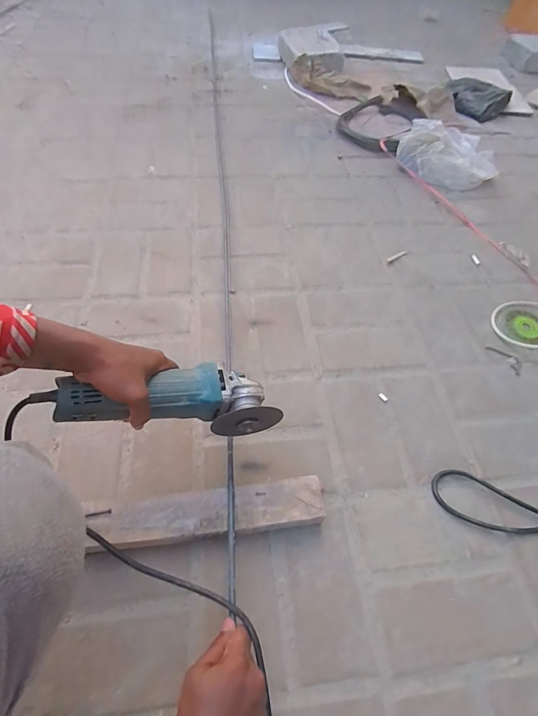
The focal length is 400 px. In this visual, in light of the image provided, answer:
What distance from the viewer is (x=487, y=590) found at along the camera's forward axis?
519mm

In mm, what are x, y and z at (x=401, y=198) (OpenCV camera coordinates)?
(339, -411, 1024)

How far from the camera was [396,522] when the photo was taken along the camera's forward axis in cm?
55.6

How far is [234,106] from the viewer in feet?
4.074

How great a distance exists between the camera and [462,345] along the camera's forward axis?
0.746 metres

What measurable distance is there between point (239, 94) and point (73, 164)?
60.3 centimetres

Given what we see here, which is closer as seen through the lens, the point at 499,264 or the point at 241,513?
the point at 241,513

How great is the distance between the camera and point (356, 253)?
0.874m

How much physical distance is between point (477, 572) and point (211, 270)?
68.1cm

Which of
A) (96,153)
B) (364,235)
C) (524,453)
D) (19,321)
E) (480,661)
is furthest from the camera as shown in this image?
(96,153)

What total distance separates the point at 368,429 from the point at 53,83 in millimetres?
1442

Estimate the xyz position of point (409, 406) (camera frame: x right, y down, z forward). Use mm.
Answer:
(233, 81, 662)

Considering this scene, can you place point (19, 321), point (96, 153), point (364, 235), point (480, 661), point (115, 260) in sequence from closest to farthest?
1. point (19, 321)
2. point (480, 661)
3. point (115, 260)
4. point (364, 235)
5. point (96, 153)

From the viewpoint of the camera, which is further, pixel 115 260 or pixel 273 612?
pixel 115 260

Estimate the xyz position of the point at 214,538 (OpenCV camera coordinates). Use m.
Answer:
(-0.073, 0.241, 0.529)

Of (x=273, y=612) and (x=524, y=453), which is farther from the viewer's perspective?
(x=524, y=453)

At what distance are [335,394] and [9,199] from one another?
88.2 cm

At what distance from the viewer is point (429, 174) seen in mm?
1053

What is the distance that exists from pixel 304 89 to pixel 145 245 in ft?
2.909

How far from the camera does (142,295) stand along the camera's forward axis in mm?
774

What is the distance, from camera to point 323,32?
56.75 inches

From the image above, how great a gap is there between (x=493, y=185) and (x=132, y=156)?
0.947m

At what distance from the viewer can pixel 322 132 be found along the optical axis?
1.175 meters
